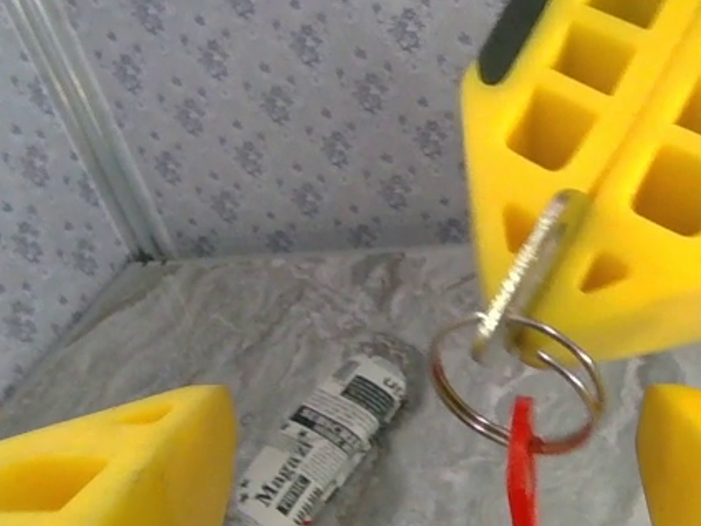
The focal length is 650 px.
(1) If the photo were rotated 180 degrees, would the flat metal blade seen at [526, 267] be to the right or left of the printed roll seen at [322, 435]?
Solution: Left.
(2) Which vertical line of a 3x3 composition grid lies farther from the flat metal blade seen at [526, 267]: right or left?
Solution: Left.
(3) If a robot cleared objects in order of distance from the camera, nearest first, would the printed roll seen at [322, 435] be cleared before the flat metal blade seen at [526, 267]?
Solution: No.
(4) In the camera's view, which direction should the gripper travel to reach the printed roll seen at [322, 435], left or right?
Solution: Left.
